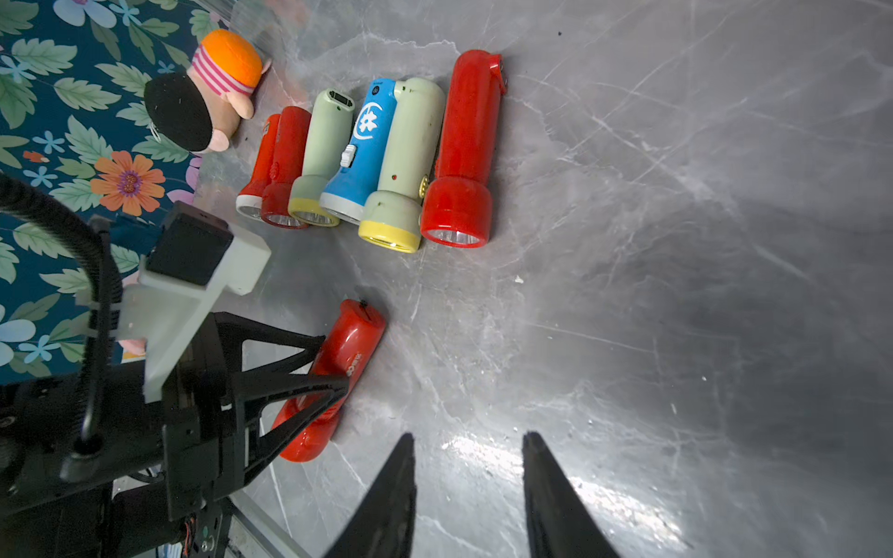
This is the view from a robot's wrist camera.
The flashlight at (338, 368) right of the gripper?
no

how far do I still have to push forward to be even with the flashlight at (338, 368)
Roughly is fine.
5 inches

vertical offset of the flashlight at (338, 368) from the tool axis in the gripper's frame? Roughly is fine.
3 inches down

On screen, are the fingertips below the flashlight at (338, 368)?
yes

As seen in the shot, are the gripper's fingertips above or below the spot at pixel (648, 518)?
above

